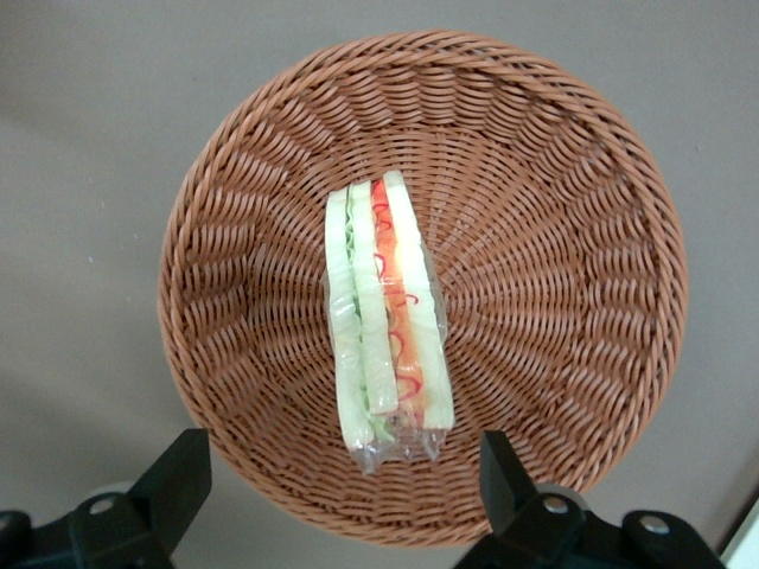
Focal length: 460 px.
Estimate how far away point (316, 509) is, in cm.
27.9
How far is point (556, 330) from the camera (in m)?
0.294
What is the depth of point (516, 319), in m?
0.295
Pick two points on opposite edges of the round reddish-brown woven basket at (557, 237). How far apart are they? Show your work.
Physical size: about 28.9 cm
Opposite edges: (180, 394), (660, 176)
Size in pixels = sqrt((660 - 180)^2 + (394 - 176)^2) = 527 px
